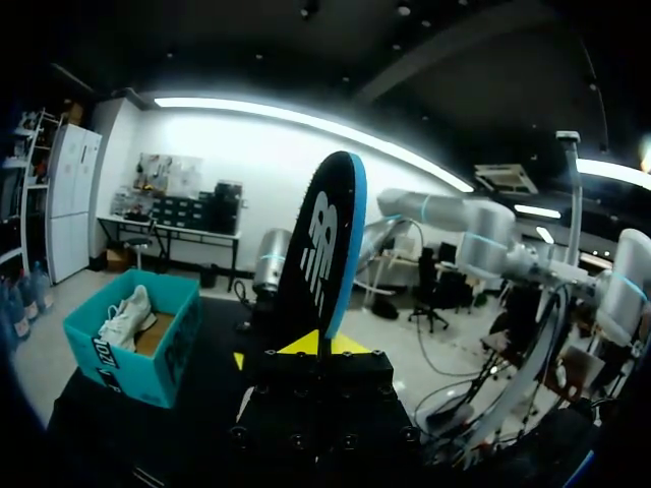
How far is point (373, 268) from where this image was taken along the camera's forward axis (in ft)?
11.213

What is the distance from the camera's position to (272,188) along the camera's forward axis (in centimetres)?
289.8

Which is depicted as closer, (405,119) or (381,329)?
(381,329)

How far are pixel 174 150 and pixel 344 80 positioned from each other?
8.809 ft

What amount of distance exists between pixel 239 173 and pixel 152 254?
6.125 feet

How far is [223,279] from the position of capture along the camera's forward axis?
289.0cm

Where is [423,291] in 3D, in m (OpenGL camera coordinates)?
(1.494, -0.641, -3.023)

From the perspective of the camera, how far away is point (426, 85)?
80.68 inches

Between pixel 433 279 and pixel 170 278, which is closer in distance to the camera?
pixel 170 278

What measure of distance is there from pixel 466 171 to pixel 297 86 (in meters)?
3.652

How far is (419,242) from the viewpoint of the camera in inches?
153.32

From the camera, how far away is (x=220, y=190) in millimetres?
2413

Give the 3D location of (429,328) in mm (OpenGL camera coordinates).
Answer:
(1449, -1112, -2620)

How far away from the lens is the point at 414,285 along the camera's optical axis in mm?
4009

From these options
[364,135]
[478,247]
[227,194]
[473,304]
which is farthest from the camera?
[473,304]

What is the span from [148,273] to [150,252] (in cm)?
286.4

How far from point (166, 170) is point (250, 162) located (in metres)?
1.339

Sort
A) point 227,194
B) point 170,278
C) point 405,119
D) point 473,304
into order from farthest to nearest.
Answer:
point 473,304 → point 405,119 → point 227,194 → point 170,278

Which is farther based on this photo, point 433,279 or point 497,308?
point 497,308

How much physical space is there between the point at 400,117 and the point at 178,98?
11.291ft

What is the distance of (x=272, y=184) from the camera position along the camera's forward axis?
2.888 meters

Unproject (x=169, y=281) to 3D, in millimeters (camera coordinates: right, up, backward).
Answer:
(-521, -105, -569)

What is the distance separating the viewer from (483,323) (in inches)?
118.59
